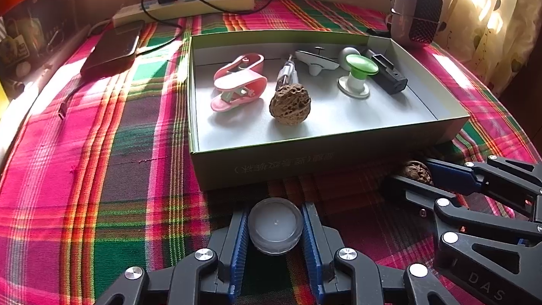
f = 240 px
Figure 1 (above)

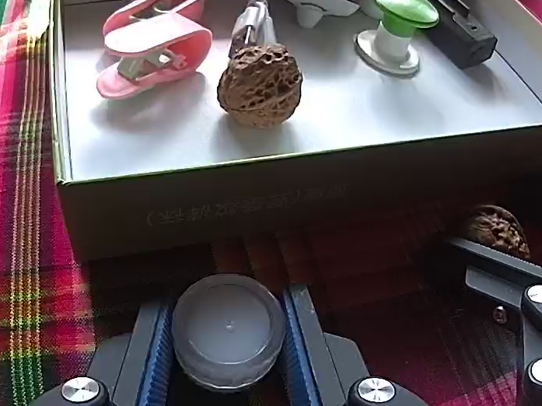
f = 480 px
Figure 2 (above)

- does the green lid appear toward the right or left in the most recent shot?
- Right
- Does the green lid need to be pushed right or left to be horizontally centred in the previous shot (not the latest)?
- Left
